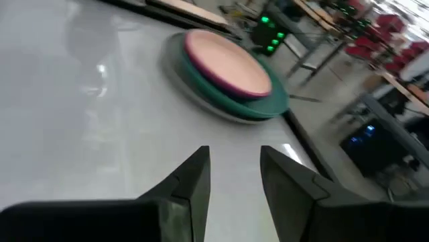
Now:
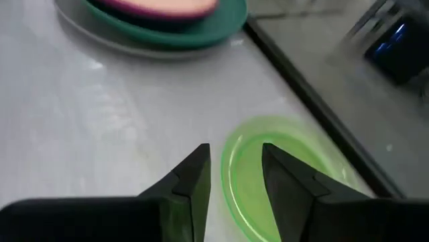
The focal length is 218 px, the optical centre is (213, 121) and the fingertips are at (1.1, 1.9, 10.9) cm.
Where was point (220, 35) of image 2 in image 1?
[270, 115]
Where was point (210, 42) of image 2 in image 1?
[260, 116]
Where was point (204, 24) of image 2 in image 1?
[257, 104]
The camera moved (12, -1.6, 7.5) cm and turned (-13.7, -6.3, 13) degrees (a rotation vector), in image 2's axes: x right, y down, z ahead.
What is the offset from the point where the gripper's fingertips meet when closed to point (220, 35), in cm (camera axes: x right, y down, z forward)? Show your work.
Same point in image 1: (270, 115)
Lens distortion: small
Corrected for the turn = (270, 115) rotated by (13.7, 6.3, -13) degrees = (290, 44)
Parallax in x = 290 - 220 = 70 px
Pixels from centre = 290 - 213 = 77 px
Depth = (focal length * move right - pixels from centre * move ahead) / parallax = (218 * 12 - 77 * 7.5) / 70 = (2616 - 577.5) / 70 = 2038.5 / 70 = 29.1 cm
Right of the camera = (x - centre x) * depth / focal length = (220 - 213) * 29.1 / 218 = 0.9 cm
Down from the camera = (y - centre y) * depth / focal length = (35 - 121) * 29.1 / 218 = -11.5 cm
Offset = (right, down, depth) - fingertips = (0.9, -11.5, 29.1) - (1.1, 1.9, 10.9) = (-0.2, -13.4, 18.2) cm
Is that point where the fingertips would close? no
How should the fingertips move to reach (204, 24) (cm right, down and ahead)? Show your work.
Same point in image 1: (257, 104)
Lens distortion: small
Corrected for the turn = (257, 104) rotated by (13.7, 6.3, -13) degrees = (274, 35)
Parallax in x = 274 - 204 = 70 px
Pixels from centre = 274 - 213 = 61 px
Depth = (focal length * move right - pixels from centre * move ahead) / parallax = (218 * 12 - 61 * 7.5) / 70 = (2616 - 457.5) / 70 = 2158.5 / 70 = 30.8 cm
Right of the camera = (x - centre x) * depth / focal length = (204 - 213) * 30.8 / 218 = -1.3 cm
Down from the camera = (y - centre y) * depth / focal length = (24 - 121) * 30.8 / 218 = -13.7 cm
Offset = (right, down, depth) - fingertips = (-1.3, -13.7, 30.8) - (1.1, 1.9, 10.9) = (-2.4, -15.6, 19.9) cm
Is that point where the fingertips would close? no
